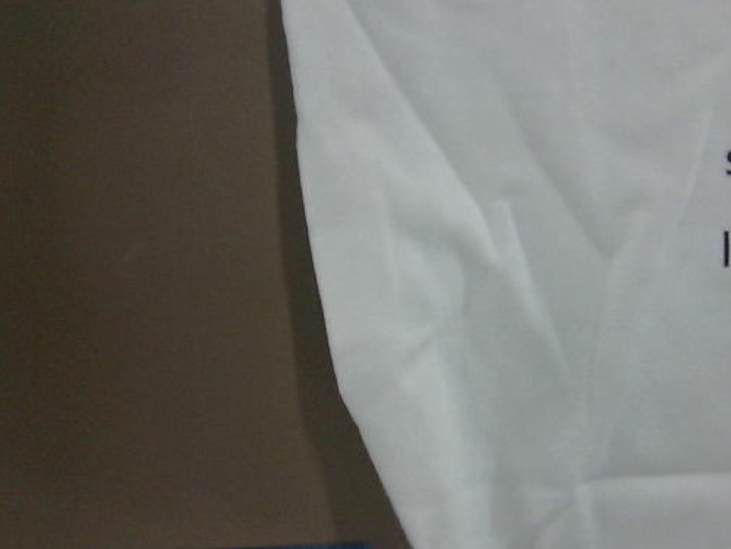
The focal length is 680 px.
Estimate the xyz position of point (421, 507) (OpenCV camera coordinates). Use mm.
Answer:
(13, 54, 158)

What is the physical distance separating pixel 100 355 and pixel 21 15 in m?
0.081

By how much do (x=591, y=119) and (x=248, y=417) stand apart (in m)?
0.110

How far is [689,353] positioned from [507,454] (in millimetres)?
52

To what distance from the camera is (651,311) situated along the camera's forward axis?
16.5 cm

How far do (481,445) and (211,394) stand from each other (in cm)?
6.6

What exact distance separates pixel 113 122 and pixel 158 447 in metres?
0.077

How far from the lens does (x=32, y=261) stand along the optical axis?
0.540 ft

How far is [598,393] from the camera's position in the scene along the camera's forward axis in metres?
0.166

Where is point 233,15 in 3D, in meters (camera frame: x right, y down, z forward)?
(-0.031, -0.061, 0.163)

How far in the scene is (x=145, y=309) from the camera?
0.164 m

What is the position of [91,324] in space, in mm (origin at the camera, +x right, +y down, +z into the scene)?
(-64, 12, 165)

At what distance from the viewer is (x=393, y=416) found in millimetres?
160

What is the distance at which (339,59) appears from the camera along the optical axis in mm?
163

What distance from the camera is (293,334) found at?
16.4cm

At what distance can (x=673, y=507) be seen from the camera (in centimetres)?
16.6

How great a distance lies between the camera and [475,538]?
0.162 metres
